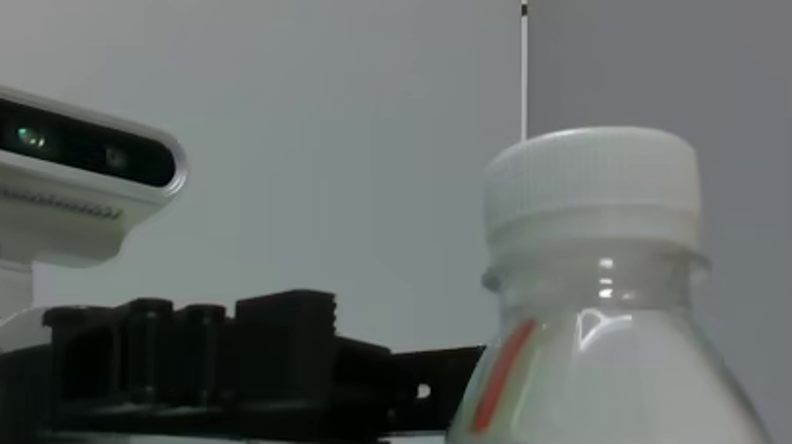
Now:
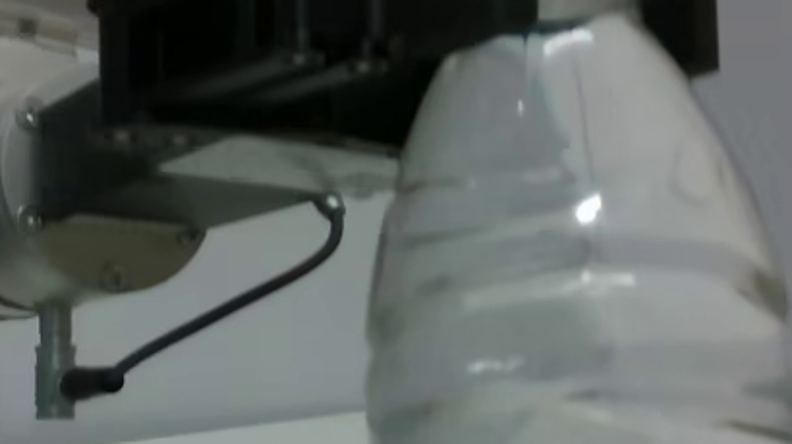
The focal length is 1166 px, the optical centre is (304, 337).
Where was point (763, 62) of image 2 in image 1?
[721, 226]
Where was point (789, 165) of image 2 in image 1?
[746, 324]
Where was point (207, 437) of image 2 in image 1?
out of view
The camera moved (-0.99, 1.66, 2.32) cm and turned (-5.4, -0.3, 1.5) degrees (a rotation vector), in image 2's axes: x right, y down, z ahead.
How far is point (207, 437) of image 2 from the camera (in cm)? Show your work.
Match in image 1: out of view, so can't triangulate
Estimated depth ≈ 80.5 cm
